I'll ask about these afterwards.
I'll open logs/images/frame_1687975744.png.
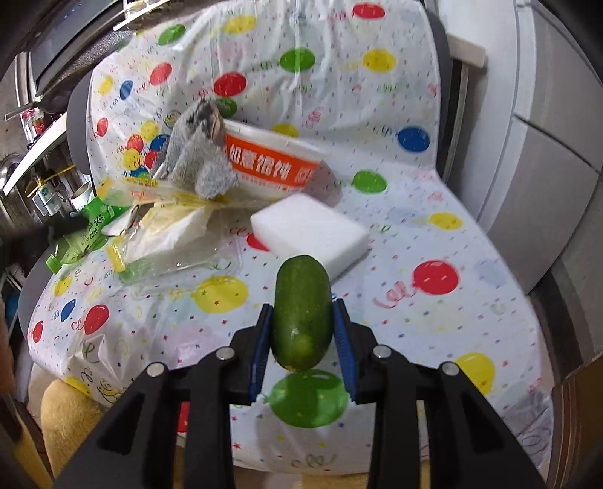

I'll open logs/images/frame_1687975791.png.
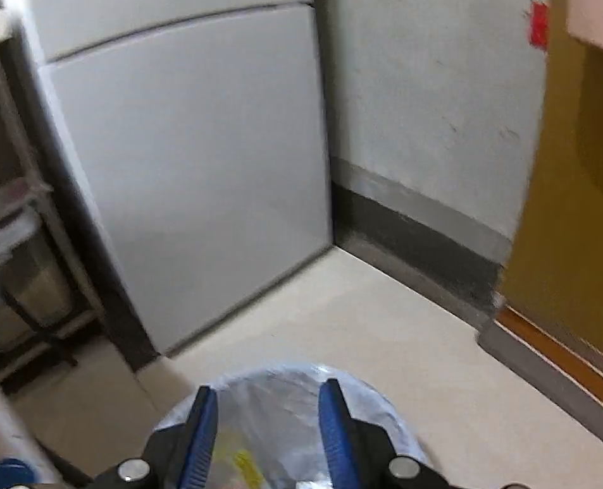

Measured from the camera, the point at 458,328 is 774 mm away.
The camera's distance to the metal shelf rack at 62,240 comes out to 649 mm.
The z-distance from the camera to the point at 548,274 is 609 mm.
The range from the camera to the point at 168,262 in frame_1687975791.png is 672 mm.
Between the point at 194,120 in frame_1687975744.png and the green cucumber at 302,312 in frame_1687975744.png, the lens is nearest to the green cucumber at 302,312 in frame_1687975744.png.
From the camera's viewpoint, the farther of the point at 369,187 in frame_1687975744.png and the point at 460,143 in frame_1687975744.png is the point at 460,143 in frame_1687975744.png.
